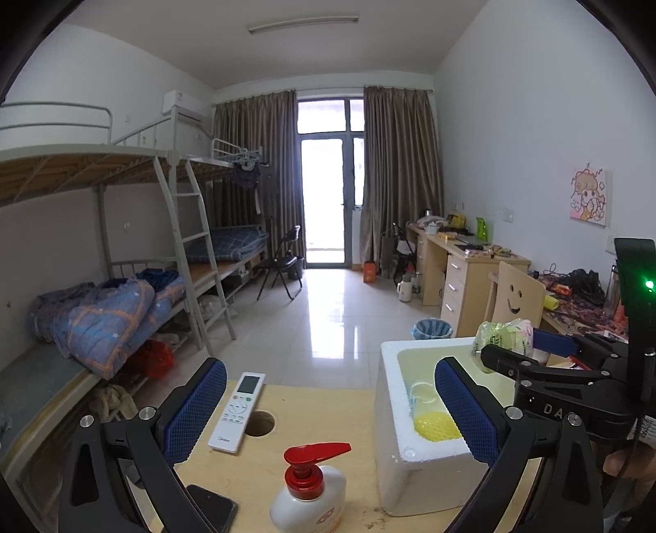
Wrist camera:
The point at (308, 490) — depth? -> around 0.13 m
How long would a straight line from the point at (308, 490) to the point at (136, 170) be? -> around 2.20 m
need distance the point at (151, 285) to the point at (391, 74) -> around 3.95 m
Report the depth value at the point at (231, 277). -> around 2.81 m
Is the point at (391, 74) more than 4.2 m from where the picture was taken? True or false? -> false
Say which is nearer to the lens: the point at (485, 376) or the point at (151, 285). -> the point at (485, 376)
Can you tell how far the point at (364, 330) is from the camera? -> around 2.08 m
